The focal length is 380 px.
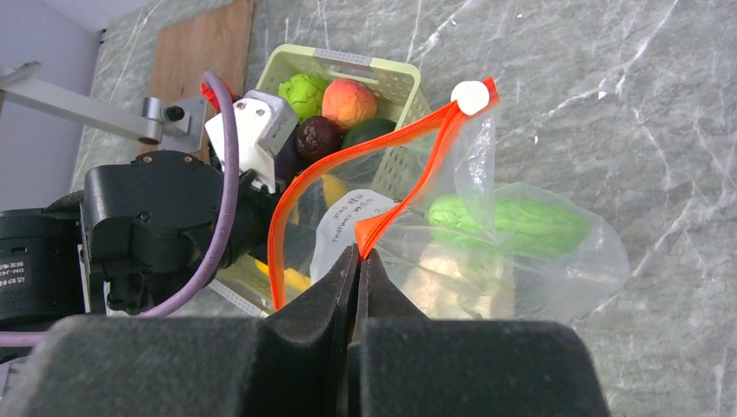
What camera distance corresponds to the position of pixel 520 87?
41.0 cm

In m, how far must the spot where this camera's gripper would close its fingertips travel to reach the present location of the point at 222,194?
0.119

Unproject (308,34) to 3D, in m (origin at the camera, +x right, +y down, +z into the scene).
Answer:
(-0.099, -0.258, 0.561)

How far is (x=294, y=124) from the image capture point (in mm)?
298

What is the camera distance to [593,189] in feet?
1.174

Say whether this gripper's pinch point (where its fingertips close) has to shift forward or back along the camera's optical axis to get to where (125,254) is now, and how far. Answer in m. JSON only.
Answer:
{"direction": "forward", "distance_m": 0.066}

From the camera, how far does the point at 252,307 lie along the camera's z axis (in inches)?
15.28

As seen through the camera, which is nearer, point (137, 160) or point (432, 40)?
point (137, 160)

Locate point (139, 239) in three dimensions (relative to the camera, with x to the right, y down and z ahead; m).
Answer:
(-0.130, 0.018, 0.207)

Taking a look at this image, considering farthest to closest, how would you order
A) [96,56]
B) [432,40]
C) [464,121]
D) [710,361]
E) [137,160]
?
[96,56], [432,40], [710,361], [137,160], [464,121]

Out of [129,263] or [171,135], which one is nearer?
[129,263]

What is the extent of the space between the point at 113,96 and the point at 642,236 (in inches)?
35.63

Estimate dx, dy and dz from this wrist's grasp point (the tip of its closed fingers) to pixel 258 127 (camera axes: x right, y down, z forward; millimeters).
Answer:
(-79, -76, 123)

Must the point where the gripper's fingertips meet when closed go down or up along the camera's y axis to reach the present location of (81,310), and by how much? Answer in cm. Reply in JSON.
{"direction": "down", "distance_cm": 4.3}

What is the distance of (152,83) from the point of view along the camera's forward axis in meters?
0.684

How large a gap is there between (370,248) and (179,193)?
137 millimetres

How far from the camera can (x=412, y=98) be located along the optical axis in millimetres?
368

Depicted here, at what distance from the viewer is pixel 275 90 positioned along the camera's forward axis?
48.2cm

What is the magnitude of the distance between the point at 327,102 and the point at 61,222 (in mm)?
279

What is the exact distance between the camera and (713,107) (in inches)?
13.10

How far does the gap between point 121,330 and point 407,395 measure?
1.00 inches

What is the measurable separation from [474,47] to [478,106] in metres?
0.312

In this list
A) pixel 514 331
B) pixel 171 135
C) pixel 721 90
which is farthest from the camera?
pixel 171 135

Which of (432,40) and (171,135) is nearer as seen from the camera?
(432,40)

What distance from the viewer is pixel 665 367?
30.8cm

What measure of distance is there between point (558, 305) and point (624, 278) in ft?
0.200

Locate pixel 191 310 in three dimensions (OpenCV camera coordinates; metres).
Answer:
(-0.262, 0.148, 0.535)
